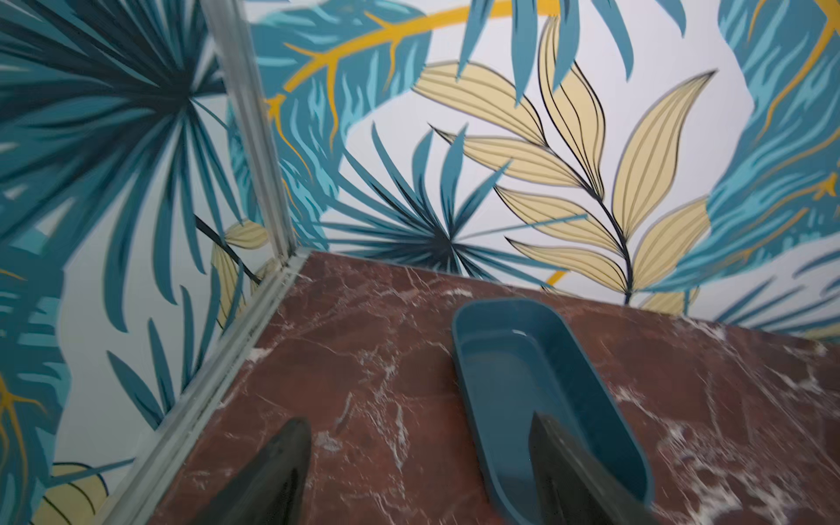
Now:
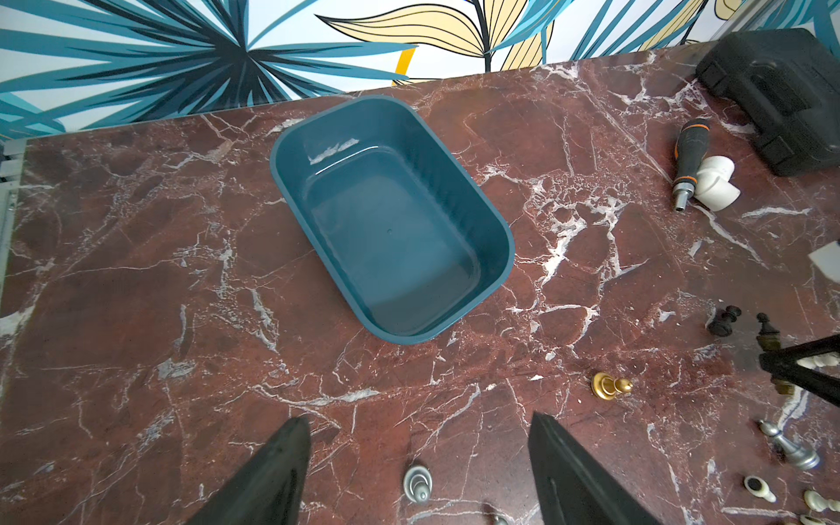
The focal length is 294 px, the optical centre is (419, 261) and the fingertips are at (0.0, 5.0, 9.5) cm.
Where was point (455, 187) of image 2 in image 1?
[589, 396]
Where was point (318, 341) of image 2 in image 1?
[435, 481]
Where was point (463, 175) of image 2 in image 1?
[603, 389]
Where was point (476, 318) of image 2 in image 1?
out of view
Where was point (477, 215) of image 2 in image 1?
[609, 434]
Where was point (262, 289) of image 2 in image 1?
[405, 409]
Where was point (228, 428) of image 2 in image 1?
[343, 522]
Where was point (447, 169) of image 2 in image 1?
[586, 376]
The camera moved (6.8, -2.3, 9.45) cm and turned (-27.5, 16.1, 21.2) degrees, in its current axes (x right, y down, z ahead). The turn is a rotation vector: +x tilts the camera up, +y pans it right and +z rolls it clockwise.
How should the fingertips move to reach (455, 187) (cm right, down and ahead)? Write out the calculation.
Same point in image 1: (589, 396)
Lens distortion: small
Corrected for the turn = (589, 396) rotated by (27.5, -16.1, -21.2) degrees = (494, 198)
Disparity in x = 494 - 455 = 39 px
Pixels from centre = 494 - 419 = 75 px
Depth = (focal length * move right - pixels from centre * move ahead) / disparity = (294 * 6.8 - 75 * 9.45) / 39 = (1999.2 - 708.75) / 39 = 1290.45 / 39 = 33.1 cm
Right of the camera ≈ 4.1 cm
Down from the camera ≈ -7.7 cm
Offset = (right, down, depth) - fingertips = (4.1, -7.7, 33.1) - (0.0, 5.0, 9.5) = (4.1, -12.7, 23.6) cm
Between the fingers? no
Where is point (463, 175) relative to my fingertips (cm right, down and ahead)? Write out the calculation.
Same point in image 1: (603, 389)
Lens distortion: small
Corrected for the turn = (603, 389) rotated by (27.5, -16.1, -21.2) degrees = (503, 188)
Disparity in x = 503 - 463 = 40 px
Pixels from centre = 503 - 419 = 84 px
Depth = (focal length * move right - pixels from centre * move ahead) / disparity = (294 * 6.8 - 84 * 9.45) / 40 = (1999.2 - 793.8) / 40 = 1205.4 / 40 = 30.1 cm
Right of the camera ≈ 4.6 cm
Down from the camera ≈ -8.3 cm
Offset = (right, down, depth) - fingertips = (4.6, -8.3, 30.1) - (0.0, 5.0, 9.5) = (4.6, -13.3, 20.6) cm
Between the fingers? no
